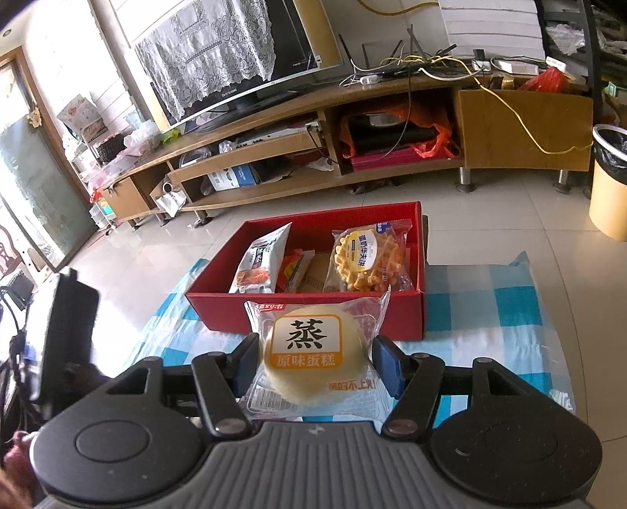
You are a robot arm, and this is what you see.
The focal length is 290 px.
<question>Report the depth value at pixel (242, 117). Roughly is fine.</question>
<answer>95 cm</answer>
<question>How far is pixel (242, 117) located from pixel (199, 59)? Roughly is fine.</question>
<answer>33 cm</answer>
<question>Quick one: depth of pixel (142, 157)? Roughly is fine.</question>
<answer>121 cm</answer>
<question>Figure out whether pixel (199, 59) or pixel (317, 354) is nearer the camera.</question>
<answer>Pixel (317, 354)</answer>
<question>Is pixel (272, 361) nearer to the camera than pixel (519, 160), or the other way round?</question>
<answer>Pixel (272, 361)</answer>
